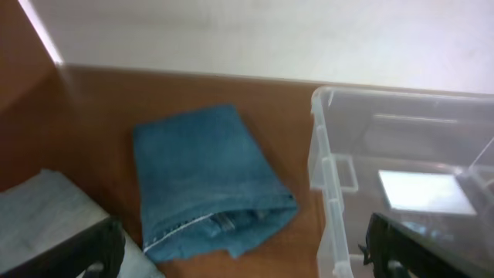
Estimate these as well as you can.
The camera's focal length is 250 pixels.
Q1. does the tool need to go right to center on the blue jeans seen at (218, 204)
(yes/no)
A1. No.

Q2. if the hand moves 20 centimeters straight ahead, does it still fall short of the blue jeans seen at (218, 204)
(yes/no)
A2. No.

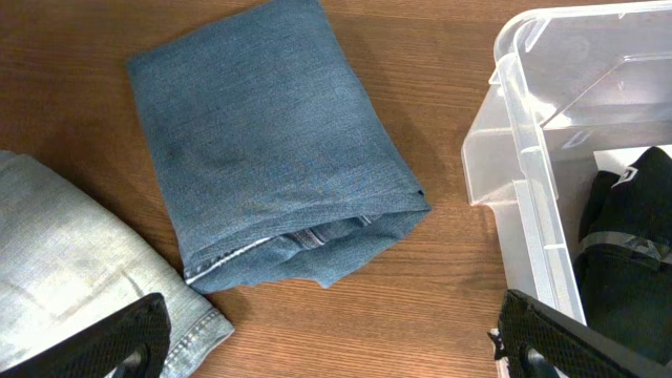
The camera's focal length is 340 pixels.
Q3. does the tool need to go right to center on the blue jeans seen at (292, 189)
(yes/no)
A3. No.

Q4. if the hand moves 37 centimeters straight ahead, does it still fall short of the blue jeans seen at (292, 189)
(yes/no)
A4. No.

